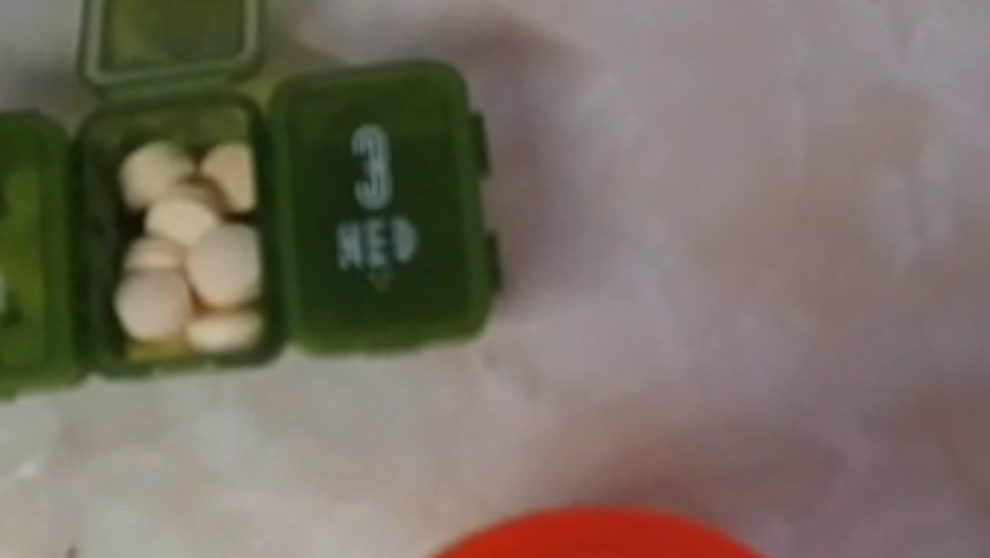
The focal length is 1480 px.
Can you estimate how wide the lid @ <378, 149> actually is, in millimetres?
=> 29
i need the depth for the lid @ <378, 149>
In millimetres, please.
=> 204
